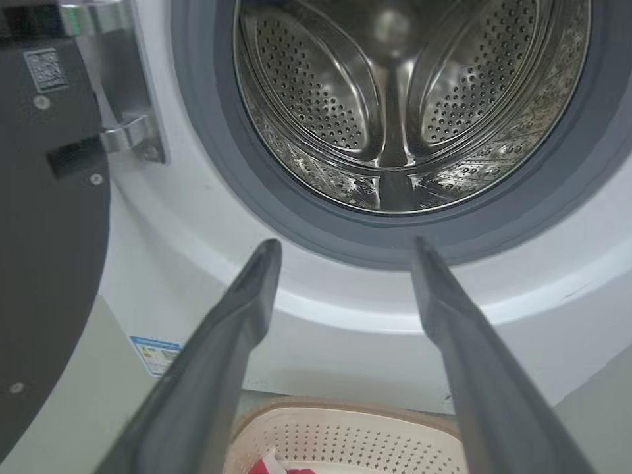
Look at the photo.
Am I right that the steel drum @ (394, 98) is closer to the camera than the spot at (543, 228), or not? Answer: No
